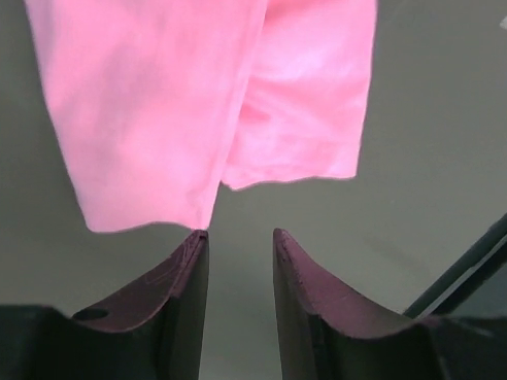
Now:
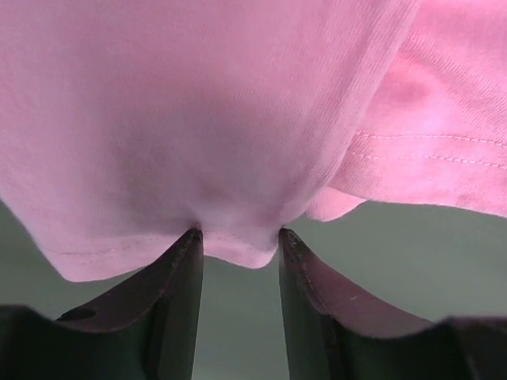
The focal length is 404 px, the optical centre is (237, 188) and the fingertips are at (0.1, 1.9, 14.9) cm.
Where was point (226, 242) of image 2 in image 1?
[184, 209]
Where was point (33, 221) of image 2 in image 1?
[76, 176]
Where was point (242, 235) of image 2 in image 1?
[194, 204]
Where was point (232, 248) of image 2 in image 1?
[188, 214]
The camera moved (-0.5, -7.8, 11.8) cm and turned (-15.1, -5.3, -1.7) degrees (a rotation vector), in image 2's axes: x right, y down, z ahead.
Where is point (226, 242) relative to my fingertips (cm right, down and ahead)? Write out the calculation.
Match in image 1: (184, 209)
Lens distortion: small
With the camera's turn undone = (184, 209) rotated by (15.1, 5.3, 1.7) degrees = (222, 100)
Shift in y = 100 - 242 = -142 px
Pixels from centre = 100 - 188 = -88 px
Depth = (focal length × move down - pixels from centre × move ahead) / shift = (404 × (-7.8) - (-88) × 11.8) / (-142) = (-3151.2 - (-1038.4)) / (-142) = -2112.8 / (-142) = 14.9 cm
Right of the camera = (x - centre x) × depth / focal length = (226 - 237) × 14.9 / 404 = -0.4 cm
Down from the camera = (y - centre y) × depth / focal length = (242 - 188) × 14.9 / 404 = 2.0 cm
Offset = (right, down, depth) - fingertips = (-0.4, 2.0, 14.9) - (0.1, 1.9, 14.9) = (-0.5, 0.1, 0.0) cm
Between the fingers? yes
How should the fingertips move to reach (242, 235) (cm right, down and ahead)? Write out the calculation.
Match in image 1: (194, 204)
Lens distortion: small
With the camera's turn undone = (194, 204) rotated by (15.1, 5.3, 1.7) degrees = (232, 95)
Shift in y = 95 - 235 = -140 px
Pixels from centre = 95 - 188 = -93 px
Depth = (focal length × move down - pixels from centre × move ahead) / shift = (404 × (-7.8) - (-93) × 11.8) / (-140) = (-3151.2 - (-1097.4)) / (-140) = -2053.8 / (-140) = 14.7 cm
Right of the camera = (x - centre x) × depth / focal length = (242 - 237) × 14.7 / 404 = 0.2 cm
Down from the camera = (y - centre y) × depth / focal length = (235 - 188) × 14.7 / 404 = 1.7 cm
Offset = (right, down, depth) - fingertips = (0.2, 1.7, 14.7) - (0.1, 1.9, 14.9) = (0.1, -0.2, -0.2) cm
Between the fingers? yes
